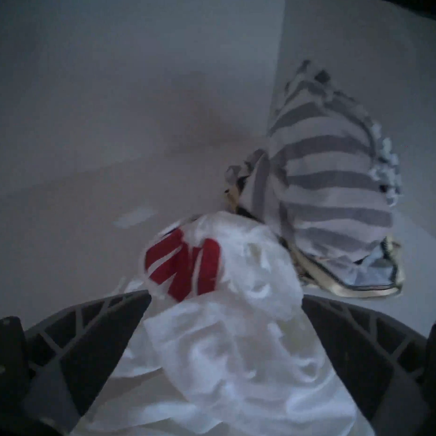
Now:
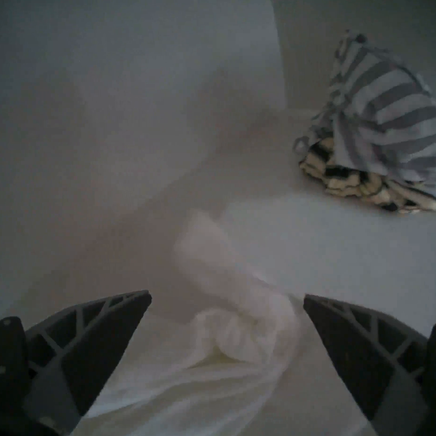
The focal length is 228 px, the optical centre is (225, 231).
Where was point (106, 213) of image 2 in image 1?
[28, 171]
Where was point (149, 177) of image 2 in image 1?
[84, 151]
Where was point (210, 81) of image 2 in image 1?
[183, 79]
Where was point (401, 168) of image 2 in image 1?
[296, 233]
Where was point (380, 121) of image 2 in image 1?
[290, 172]
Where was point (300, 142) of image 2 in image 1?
[231, 170]
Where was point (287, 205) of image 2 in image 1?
hidden
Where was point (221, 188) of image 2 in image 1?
[147, 187]
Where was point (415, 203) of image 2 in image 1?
[313, 278]
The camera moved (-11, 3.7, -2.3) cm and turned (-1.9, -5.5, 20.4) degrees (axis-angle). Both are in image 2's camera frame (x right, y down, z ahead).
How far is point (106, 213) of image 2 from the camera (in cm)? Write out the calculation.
In image 1: (28, 171)
Lens distortion: too large to triangulate
Estimated depth ≈ 40.1 cm
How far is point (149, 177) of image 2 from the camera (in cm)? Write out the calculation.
In image 1: (84, 151)
Lens distortion: too large to triangulate
Estimated depth ≈ 43.2 cm
